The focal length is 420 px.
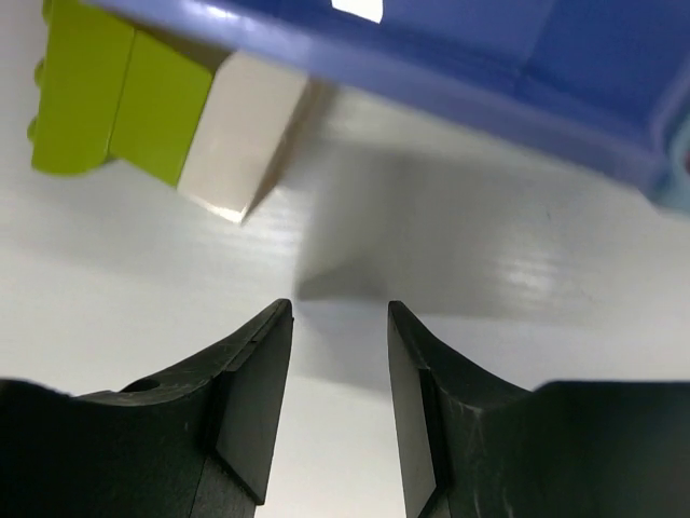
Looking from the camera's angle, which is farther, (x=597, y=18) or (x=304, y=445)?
(x=304, y=445)

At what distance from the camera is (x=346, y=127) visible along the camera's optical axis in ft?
0.411

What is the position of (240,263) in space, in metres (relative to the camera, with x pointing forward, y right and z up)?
(0.152, -0.041, -0.003)

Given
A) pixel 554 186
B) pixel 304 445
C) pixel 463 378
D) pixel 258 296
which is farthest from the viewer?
pixel 304 445

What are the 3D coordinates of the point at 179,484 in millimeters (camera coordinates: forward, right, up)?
(62, -26, -34)

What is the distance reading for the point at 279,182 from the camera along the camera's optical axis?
0.136 metres

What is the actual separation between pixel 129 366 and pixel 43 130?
0.115 meters

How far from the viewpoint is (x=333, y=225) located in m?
0.140

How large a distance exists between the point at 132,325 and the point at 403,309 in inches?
4.56

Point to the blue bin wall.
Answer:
(431, 64)

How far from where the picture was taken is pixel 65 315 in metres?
0.176

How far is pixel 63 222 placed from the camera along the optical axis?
0.154 m

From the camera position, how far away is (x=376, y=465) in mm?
193

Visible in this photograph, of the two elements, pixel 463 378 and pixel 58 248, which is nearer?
pixel 463 378

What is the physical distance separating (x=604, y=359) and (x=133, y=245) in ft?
0.577

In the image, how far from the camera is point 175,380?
78 mm

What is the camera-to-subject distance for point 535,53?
10.6 cm

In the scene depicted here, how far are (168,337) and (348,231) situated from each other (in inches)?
3.60
